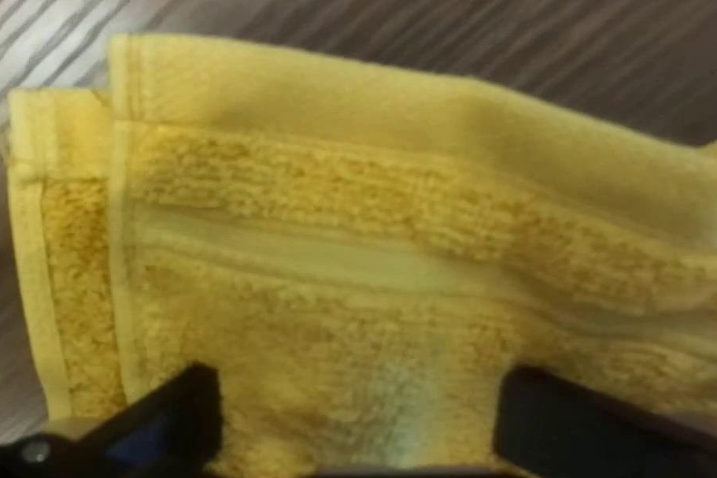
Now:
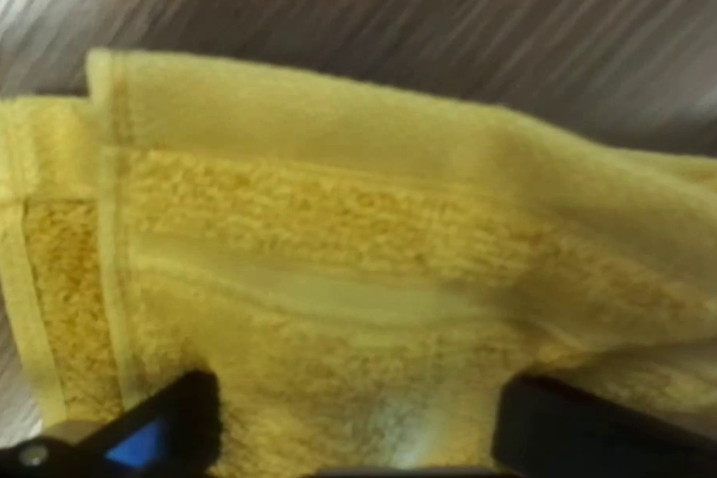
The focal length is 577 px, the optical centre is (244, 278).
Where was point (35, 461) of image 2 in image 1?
on the gripper
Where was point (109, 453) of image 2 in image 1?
on the gripper
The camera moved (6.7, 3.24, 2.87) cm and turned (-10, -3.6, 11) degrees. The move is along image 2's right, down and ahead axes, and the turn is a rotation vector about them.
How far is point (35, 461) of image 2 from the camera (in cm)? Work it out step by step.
Same point in image 1: it moves with the camera, so can't triangulate
Depth by eye ~ 9.4 cm
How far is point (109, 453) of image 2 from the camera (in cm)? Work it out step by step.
Same point in image 1: it moves with the camera, so can't triangulate
Depth by eye ~ 10.1 cm
